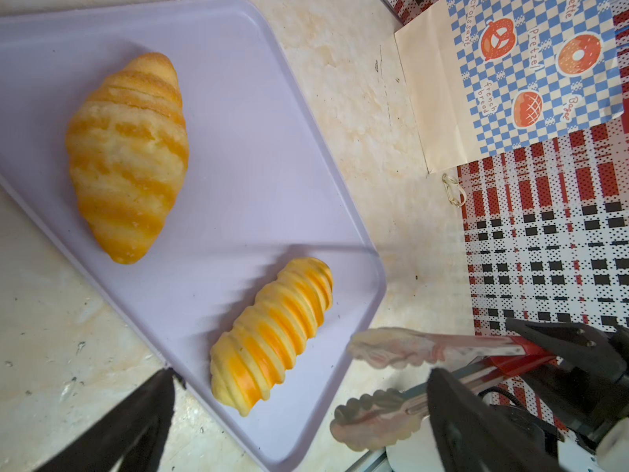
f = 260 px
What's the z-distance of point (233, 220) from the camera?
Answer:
The depth is 24.4 centimeters.
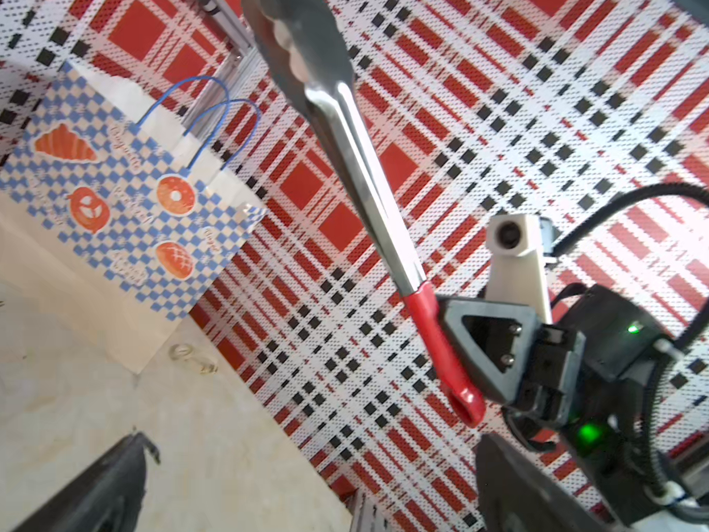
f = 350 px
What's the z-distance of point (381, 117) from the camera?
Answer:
The depth is 66.3 centimeters.
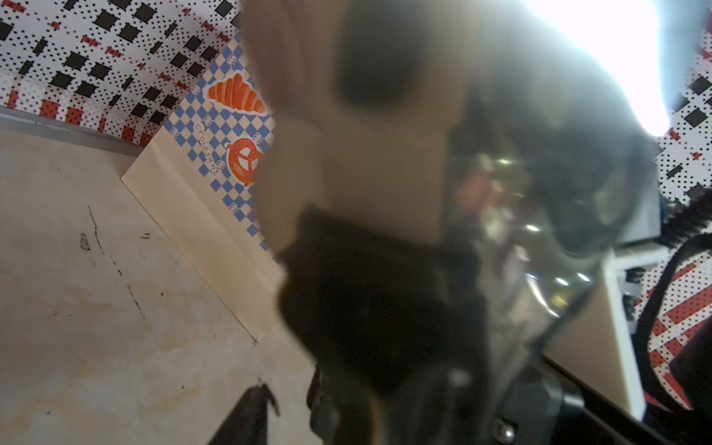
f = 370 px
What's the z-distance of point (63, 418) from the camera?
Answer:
The depth is 28.7 centimeters.
